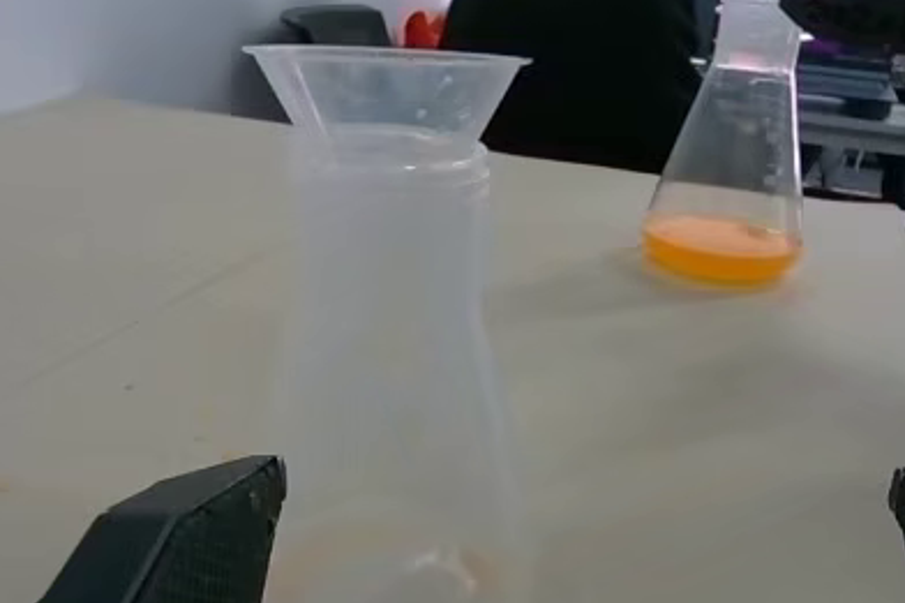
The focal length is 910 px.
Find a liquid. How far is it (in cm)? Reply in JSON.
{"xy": [707, 248], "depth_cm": 51.3}
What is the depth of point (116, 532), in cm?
7.3
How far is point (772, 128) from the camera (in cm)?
47.0
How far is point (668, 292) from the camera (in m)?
0.525
